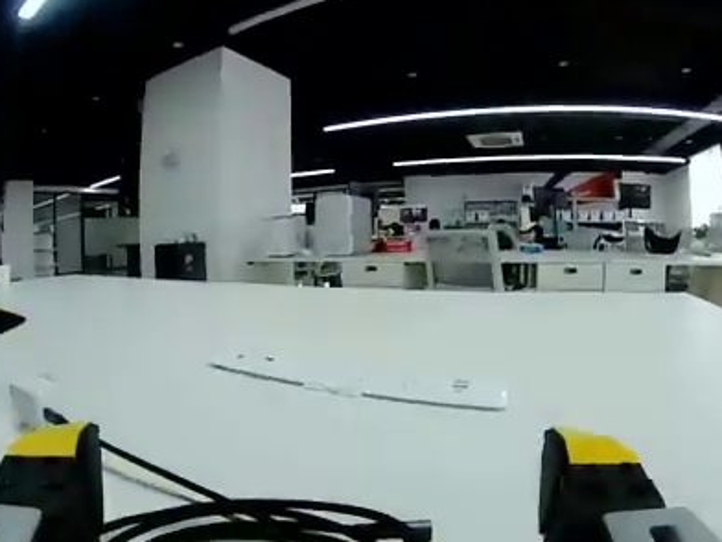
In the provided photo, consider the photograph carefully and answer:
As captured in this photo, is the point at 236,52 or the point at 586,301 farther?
the point at 236,52

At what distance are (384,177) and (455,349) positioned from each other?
472.8cm

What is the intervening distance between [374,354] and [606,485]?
0.358 meters

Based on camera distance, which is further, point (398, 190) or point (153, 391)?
point (398, 190)

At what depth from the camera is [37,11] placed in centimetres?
154.4

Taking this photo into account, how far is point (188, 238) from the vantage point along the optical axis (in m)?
2.946

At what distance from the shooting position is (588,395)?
0.267m

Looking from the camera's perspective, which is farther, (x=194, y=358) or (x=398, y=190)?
(x=398, y=190)

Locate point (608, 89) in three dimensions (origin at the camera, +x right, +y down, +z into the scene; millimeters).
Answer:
(2929, -2046, 3474)

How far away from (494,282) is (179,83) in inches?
119.83

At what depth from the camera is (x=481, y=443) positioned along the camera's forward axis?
0.725 ft

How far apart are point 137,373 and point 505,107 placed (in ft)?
15.601

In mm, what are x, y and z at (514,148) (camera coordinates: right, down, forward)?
(2140, -1654, 4872)

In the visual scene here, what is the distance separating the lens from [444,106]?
14.268 ft

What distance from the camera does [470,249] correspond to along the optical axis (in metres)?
1.912

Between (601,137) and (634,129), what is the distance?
0.581m

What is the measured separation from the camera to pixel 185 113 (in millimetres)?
2903

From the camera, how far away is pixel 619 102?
3.671m

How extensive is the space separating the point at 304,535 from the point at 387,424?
0.422 feet

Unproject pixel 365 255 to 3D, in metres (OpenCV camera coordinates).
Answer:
(0.031, -0.102, 2.543)

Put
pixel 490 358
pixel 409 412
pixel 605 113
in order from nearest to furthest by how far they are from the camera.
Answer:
pixel 409 412
pixel 490 358
pixel 605 113

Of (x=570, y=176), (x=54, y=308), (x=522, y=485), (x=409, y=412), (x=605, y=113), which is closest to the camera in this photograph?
(x=522, y=485)

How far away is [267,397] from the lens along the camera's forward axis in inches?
12.00
